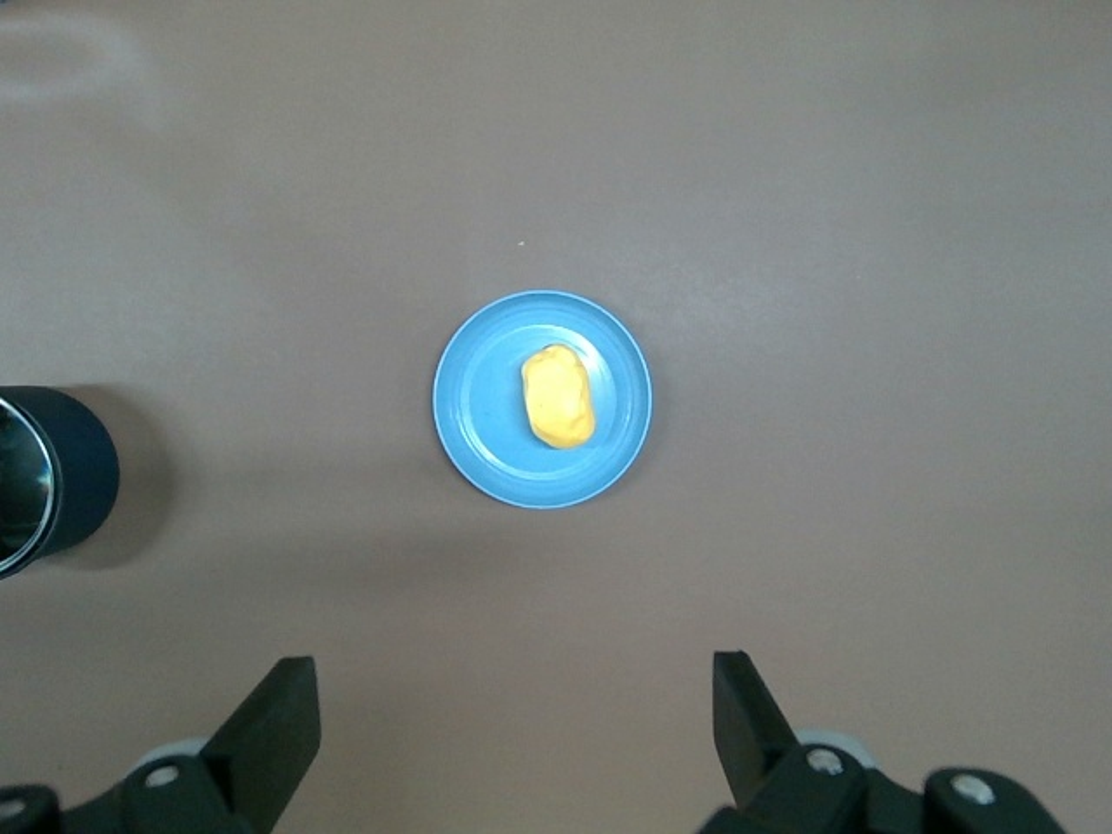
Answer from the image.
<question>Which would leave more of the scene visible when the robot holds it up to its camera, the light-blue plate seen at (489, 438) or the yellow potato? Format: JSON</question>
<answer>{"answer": "the yellow potato"}</answer>
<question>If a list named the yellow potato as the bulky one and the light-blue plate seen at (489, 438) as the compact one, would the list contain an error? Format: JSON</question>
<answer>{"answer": "yes"}</answer>
